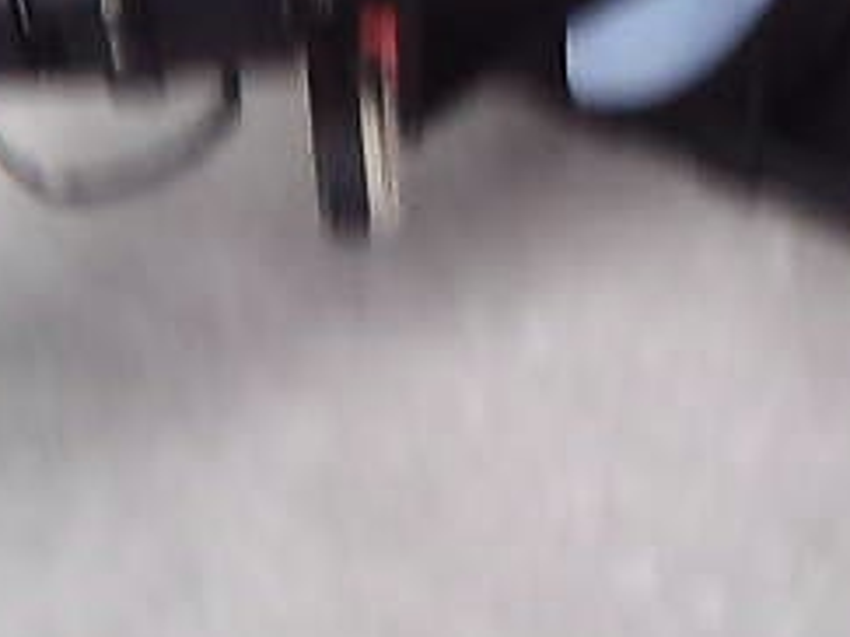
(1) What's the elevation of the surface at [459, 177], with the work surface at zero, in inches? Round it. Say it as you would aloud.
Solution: zero inches
